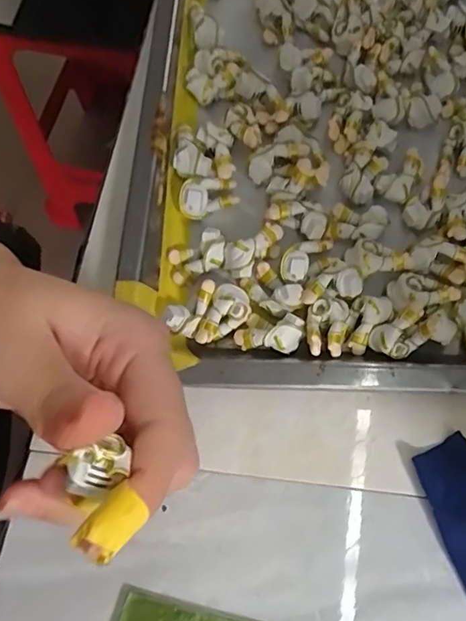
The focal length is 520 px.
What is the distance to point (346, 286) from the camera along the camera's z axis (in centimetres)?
24.5

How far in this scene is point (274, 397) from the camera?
0.242 meters

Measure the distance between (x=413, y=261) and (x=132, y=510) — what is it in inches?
6.96

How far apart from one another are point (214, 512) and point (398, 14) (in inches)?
11.51

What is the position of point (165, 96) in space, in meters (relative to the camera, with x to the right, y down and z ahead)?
(-0.032, -0.112, 0.301)

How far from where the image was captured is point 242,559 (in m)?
0.218

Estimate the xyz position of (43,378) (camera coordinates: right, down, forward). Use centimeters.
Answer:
(-5.3, 2.1, 15.8)

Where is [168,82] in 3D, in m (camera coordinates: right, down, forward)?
(-0.032, -0.123, 0.312)

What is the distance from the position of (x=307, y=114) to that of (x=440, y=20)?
0.099 metres

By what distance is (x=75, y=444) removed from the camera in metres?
0.142

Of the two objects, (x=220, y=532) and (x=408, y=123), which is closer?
(x=220, y=532)

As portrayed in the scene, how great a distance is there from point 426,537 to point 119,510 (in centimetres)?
14.4

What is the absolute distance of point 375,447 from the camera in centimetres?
22.9

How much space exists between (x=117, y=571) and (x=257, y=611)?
0.062 metres

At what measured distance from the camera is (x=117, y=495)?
13.8 cm

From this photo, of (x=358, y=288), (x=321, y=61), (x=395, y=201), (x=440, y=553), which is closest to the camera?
(x=440, y=553)

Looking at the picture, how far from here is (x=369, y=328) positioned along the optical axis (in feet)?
0.788

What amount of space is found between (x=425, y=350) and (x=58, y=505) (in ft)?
0.567

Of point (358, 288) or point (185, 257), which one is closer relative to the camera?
point (358, 288)

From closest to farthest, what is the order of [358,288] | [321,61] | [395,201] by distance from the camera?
1. [358,288]
2. [395,201]
3. [321,61]

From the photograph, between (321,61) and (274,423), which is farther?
(321,61)

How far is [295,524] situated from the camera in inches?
8.61

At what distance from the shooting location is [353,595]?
8.05 inches
